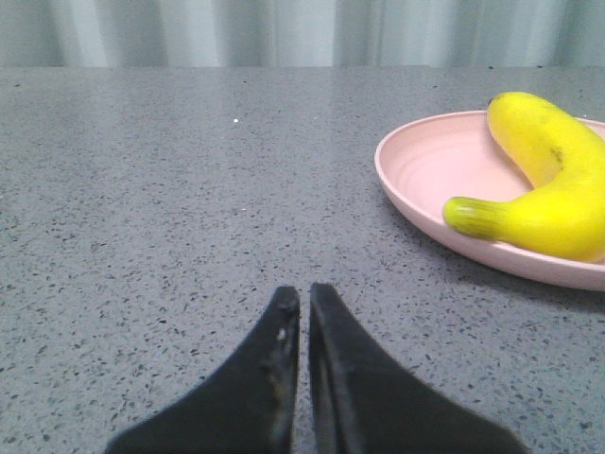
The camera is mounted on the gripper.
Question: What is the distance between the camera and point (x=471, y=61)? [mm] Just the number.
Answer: 625

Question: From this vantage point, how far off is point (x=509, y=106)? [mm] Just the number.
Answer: 315

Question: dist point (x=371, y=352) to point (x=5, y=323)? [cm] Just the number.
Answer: 18.5

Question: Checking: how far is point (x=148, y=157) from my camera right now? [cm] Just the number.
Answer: 35.4

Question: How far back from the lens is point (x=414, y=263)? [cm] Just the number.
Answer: 23.8

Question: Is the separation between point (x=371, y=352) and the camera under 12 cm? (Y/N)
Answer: Y

